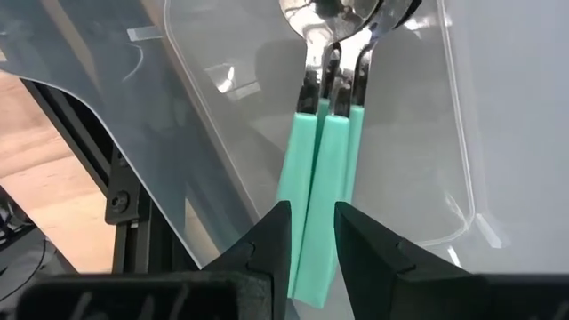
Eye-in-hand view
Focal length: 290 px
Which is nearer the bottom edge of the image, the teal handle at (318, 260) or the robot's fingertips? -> the teal handle at (318, 260)
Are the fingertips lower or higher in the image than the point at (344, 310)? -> higher
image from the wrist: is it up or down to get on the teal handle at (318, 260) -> down
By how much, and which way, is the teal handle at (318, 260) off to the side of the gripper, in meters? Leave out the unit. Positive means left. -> -0.004
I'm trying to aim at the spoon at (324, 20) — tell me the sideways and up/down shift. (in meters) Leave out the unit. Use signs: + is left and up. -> [-0.003, 0.068]
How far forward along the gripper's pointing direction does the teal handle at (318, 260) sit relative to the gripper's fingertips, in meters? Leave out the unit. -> 0.011
